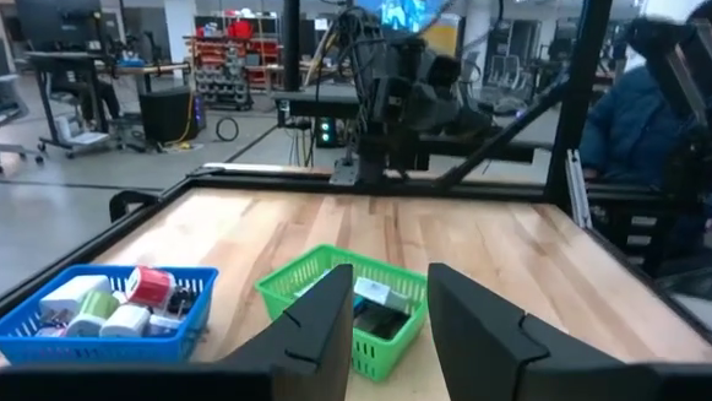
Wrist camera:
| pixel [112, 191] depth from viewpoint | 3.1 m. |
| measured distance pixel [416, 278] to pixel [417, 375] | 0.1 m. |
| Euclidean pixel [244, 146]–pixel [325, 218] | 3.9 m. |
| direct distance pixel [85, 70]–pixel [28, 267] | 2.4 m. |
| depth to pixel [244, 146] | 4.3 m. |
